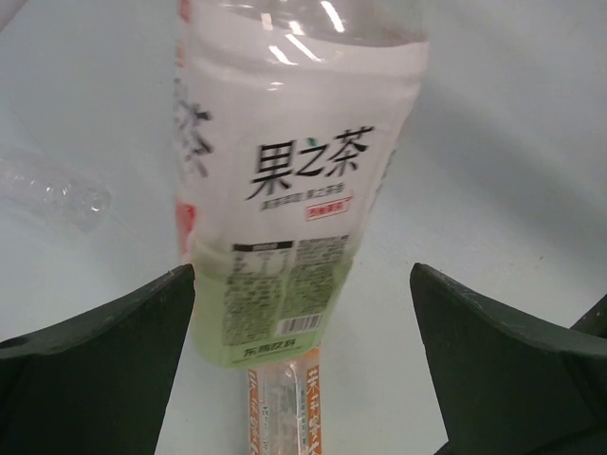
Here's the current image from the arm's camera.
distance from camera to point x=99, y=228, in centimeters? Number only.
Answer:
42
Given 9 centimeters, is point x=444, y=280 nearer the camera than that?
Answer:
Nope.
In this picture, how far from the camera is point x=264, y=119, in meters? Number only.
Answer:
0.13
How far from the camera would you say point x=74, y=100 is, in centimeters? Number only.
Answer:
44
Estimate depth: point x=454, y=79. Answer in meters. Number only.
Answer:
0.35
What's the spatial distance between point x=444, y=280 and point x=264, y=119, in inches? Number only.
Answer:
3
